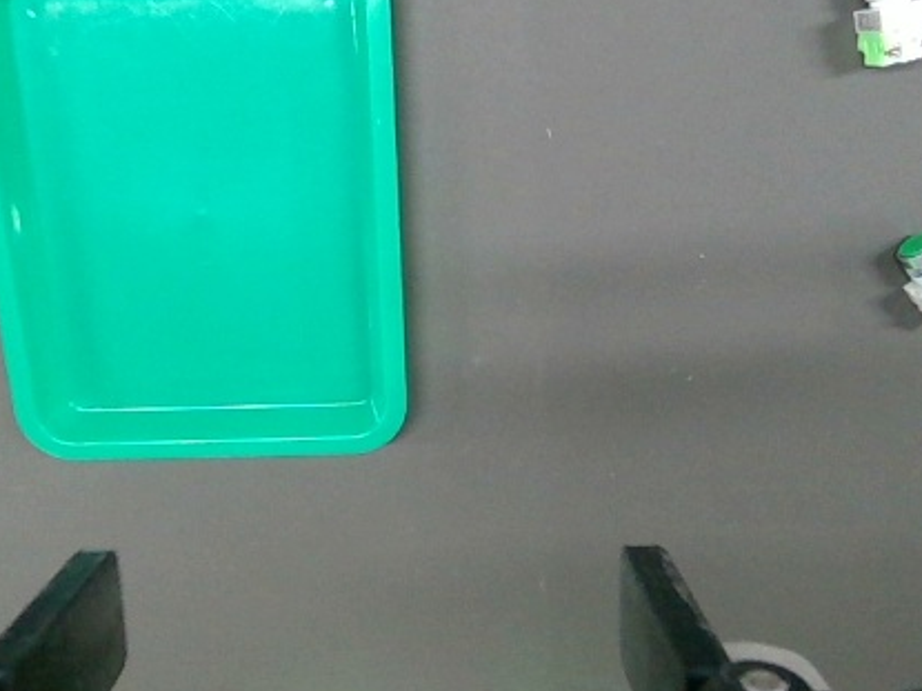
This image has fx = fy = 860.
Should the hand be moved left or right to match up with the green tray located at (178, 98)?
Left.
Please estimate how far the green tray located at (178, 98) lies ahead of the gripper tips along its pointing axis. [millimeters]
398 mm.
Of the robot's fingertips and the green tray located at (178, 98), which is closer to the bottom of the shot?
The robot's fingertips.
